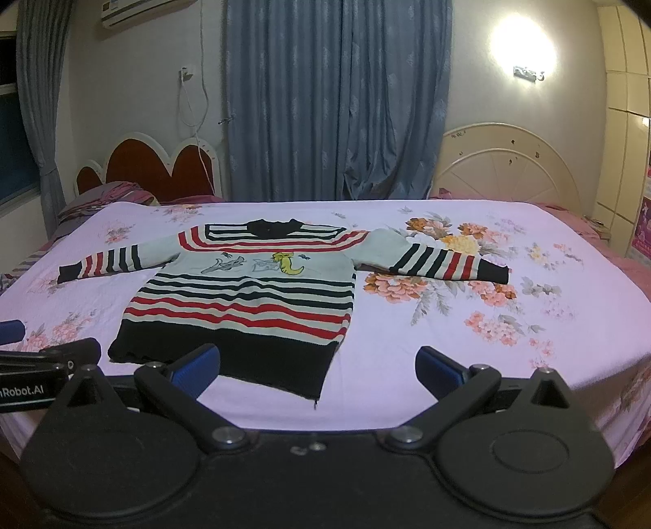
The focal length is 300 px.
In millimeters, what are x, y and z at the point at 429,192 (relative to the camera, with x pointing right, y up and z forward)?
(780, 605, 2009)

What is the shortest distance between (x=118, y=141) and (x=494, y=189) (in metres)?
2.964

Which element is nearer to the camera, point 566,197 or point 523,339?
point 523,339

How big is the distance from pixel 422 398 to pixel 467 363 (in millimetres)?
98

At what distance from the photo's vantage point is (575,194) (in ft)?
6.293

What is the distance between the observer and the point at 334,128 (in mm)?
1823

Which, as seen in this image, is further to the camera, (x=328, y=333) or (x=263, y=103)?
(x=263, y=103)

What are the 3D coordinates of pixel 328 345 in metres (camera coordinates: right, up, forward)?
(0.011, -0.099, 0.430)

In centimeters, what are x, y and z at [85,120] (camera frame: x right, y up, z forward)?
(-200.2, 133.5, 173.1)

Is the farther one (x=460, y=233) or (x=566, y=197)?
(x=566, y=197)

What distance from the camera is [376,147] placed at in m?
1.822

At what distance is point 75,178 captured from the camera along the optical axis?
192.1cm

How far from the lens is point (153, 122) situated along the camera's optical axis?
5.939 feet

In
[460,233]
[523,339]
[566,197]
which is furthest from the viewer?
[566,197]

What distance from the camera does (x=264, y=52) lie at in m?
1.553

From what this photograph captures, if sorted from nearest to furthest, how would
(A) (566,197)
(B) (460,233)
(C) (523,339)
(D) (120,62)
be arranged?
1. (C) (523,339)
2. (B) (460,233)
3. (D) (120,62)
4. (A) (566,197)

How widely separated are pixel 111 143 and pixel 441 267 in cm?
253.3

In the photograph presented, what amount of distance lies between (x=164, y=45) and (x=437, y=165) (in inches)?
87.48

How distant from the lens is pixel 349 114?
1.737 meters

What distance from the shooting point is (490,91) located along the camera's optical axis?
5.409ft

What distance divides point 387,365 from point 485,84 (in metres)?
2.239

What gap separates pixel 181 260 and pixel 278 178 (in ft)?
4.761

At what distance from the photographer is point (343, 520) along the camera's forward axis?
0.036 meters
